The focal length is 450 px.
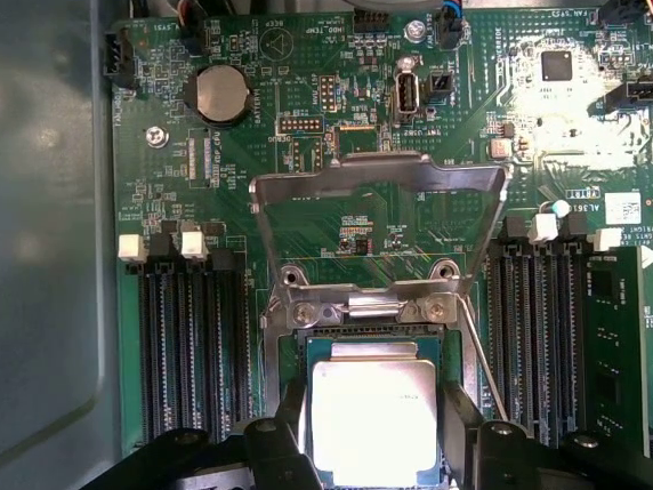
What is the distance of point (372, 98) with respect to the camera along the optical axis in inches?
6.47

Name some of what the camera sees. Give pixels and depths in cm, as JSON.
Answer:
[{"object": "CPU socket", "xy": [369, 312], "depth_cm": 15.6}, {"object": "motherboard", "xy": [351, 121], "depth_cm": 16.4}]

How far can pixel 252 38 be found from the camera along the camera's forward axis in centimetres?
16.6

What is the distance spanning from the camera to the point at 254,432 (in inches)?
3.83

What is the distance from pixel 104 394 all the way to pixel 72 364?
2.2 cm

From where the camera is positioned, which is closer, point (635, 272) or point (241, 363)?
point (635, 272)

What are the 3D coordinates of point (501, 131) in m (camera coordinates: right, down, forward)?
(0.064, -0.041, 0.163)

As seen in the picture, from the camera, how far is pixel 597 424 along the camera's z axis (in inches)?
5.88

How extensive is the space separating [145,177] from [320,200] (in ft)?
0.211

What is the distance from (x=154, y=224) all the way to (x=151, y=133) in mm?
33

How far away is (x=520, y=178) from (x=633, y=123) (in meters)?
0.047

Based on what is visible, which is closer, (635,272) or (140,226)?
(635,272)

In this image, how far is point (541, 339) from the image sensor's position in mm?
158

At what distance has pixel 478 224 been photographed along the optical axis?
0.531 feet

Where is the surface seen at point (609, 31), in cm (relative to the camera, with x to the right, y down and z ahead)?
(10.5, -7.9, 16.3)

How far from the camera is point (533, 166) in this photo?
0.162 meters

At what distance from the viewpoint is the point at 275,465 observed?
8.3cm
